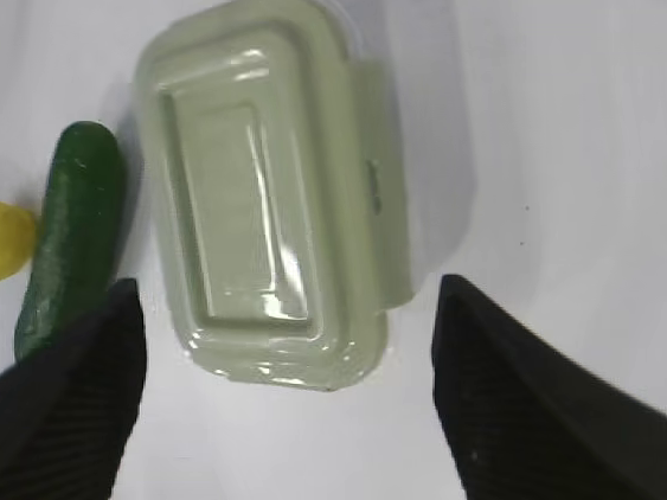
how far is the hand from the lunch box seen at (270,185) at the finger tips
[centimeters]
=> 10.1 cm
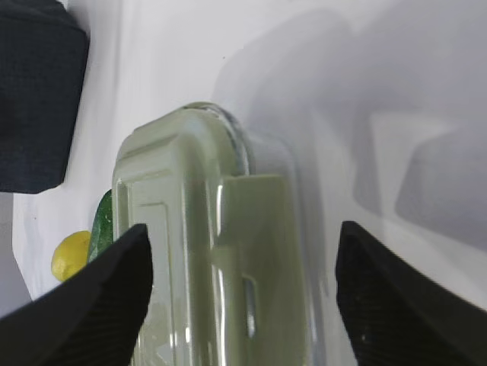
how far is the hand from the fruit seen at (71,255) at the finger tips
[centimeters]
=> 30.8 cm
